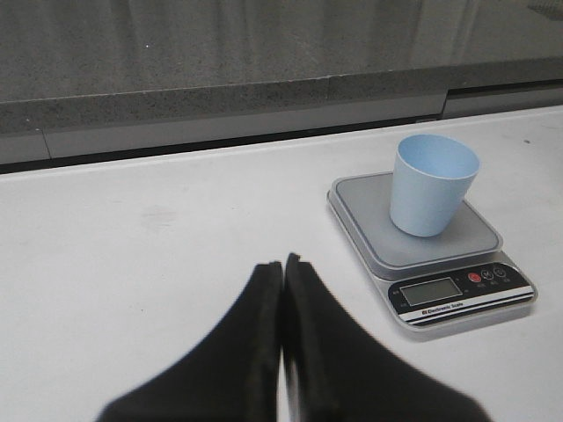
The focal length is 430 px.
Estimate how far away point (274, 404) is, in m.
0.074
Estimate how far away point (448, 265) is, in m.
0.420
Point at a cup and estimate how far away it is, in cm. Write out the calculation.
Pixel: (436, 167)
Edge pixels: (425, 236), (441, 136)
Span in the image = √((441 − 425)² + (236 − 136)²) = 101 px
Physical span ≈ 10.0 cm
Distance from the camera = focal length × physical span / span in the image = 430 × 10.0 / 101 = 42.6 cm
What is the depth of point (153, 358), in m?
0.358
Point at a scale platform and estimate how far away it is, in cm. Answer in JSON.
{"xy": [449, 279], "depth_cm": 41.3}
